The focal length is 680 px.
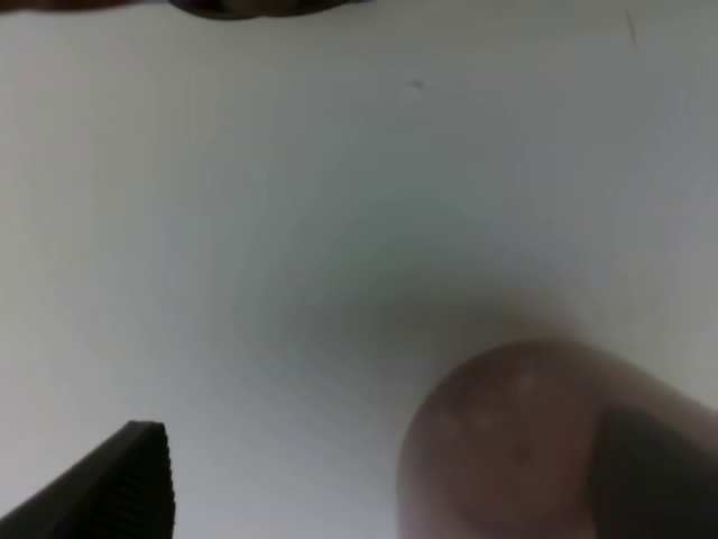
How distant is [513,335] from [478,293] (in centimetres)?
1.3

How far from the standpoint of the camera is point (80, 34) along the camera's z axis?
151 mm

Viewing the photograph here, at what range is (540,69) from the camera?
0.488 feet

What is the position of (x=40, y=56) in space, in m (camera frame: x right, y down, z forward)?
(-0.071, -0.048, 0.152)

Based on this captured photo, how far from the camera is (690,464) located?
0.10 metres

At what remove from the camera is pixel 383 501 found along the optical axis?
0.16 m

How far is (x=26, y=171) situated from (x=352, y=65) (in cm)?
7.7

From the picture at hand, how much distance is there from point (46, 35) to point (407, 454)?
0.407 ft

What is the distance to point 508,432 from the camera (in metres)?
0.15

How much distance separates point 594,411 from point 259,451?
7.7 cm

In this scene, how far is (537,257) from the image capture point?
15.4 cm

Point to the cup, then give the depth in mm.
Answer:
(504, 449), 152 mm

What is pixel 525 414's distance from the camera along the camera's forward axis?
0.15m

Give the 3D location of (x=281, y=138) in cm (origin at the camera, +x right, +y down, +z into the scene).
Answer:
(-1.9, -3.0, 15.3)

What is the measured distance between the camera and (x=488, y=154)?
15.1 centimetres
